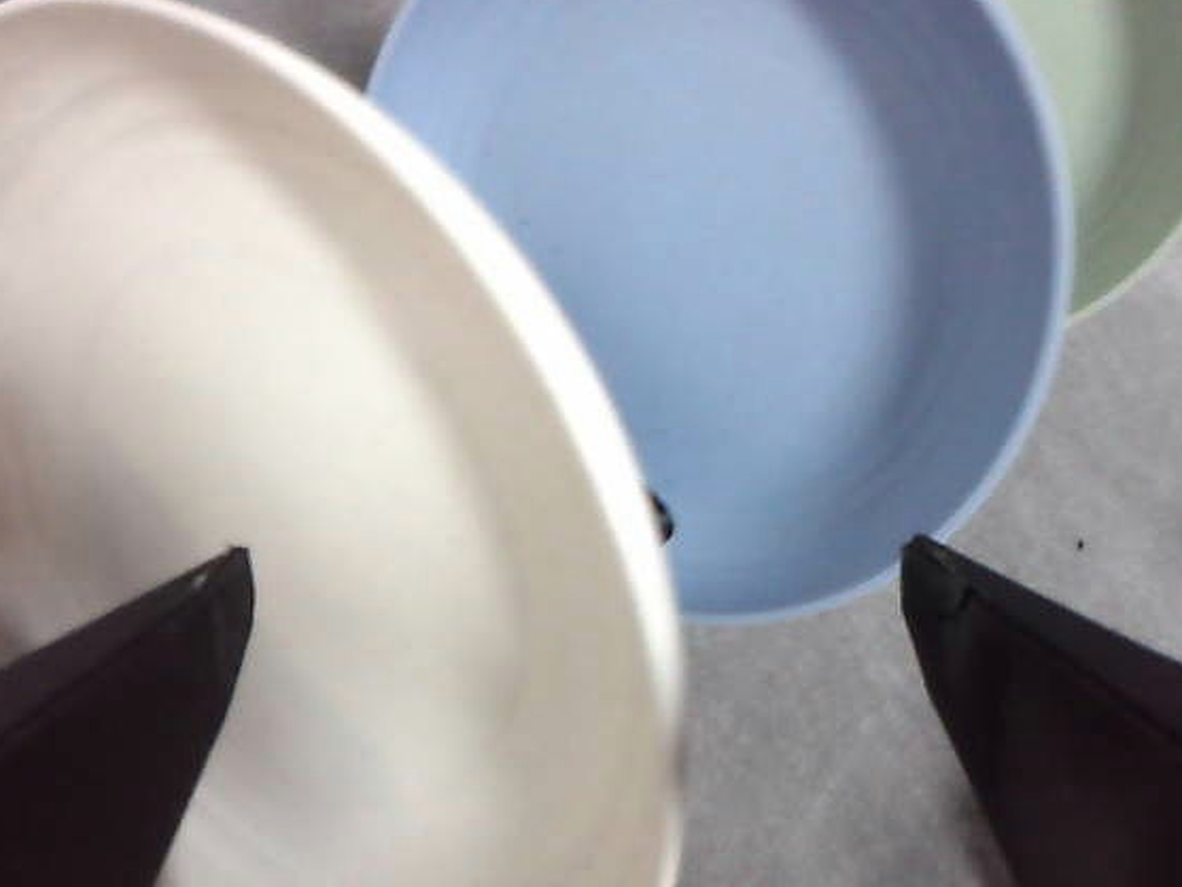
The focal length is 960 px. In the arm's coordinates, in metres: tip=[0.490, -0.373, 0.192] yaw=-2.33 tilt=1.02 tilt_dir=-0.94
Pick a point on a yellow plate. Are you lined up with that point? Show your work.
Yellow plate: pixel (245, 463)
Where the gripper would land if lowered vertically: (512, 676)
Gap right in the image ≈ -0.052 m
Gap up in the image ≈ 0.042 m
Image right, in the arm's axes = (cos(yaw), sin(yaw)) = (cos(-2.33), sin(-2.33)) = (-0.688, -0.725)
Image up, in the arm's axes = (-sin(yaw), cos(yaw)) = (0.725, -0.688)
Move = gap right × image right + gap up × image up = -0.052 × (-0.688, -0.725) + 0.042 × (0.725, -0.688) = (0.066, 0.009) m
New position = tip + move = (0.490, -0.373) + (0.066, 0.009) = (0.556, -0.364) m
Length of the move = √(0.066² + 0.009²) = 0.067 m
Lined up (within 0.02 m)? 0.067 ≥ 0.02, so no
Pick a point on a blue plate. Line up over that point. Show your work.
Blue plate: pixel (777, 270)
Where the gripper would land if lowered vertically: (512, 676)
Gap right in the image ≈ 0.070 m
Gap up in the image ≈ 0.121 m
Image right, in the arm's axes = (cos(yaw), sin(yaw)) = (cos(-2.33), sin(-2.33)) = (-0.688, -0.725)
Image up, in the arm's axes = (-sin(yaw), cos(yaw)) = (0.725, -0.688)
Move = gap right × image right + gap up × image up = 0.070 × (-0.688, -0.725) + 0.121 × (0.725, -0.688) = (0.040, -0.134) m
New position = tip + move = (0.490, -0.373) + (0.040, -0.134) = (0.530, -0.507) m
Length of the move = √(0.040² + (-0.134)²) = 0.140 m
Lined up before moving (within 0.02 m)? 0.140 ≥ 0.02, so no
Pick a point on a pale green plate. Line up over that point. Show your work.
Pale green plate: pixel (1138, 62)
Where the gripper would land if lowered vertically: (512, 676)
Gap right in the image ≈ 0.196 m
Gap up in the image ≈ 0.213 m
Image right, in the arm's axes = (cos(yaw), sin(yaw)) = (cos(-2.33), sin(-2.33)) = (-0.688, -0.725)
Image up, in the arm's axes = (-sin(yaw), cos(yaw)) = (0.725, -0.688)
Move = gap right × image right + gap up × image up = 0.196 × (-0.688, -0.725) + 0.213 × (0.725, -0.688) = (0.020, -0.289) m
New position = tip + move = (0.490, -0.373) + (0.020, -0.289) = (0.510, -0.662) m
Length of the move = √(0.020² + (-0.289)²) = 0.290 m
Lined up before moving (within 0.02 m)? 0.290 ≥ 0.02, so no
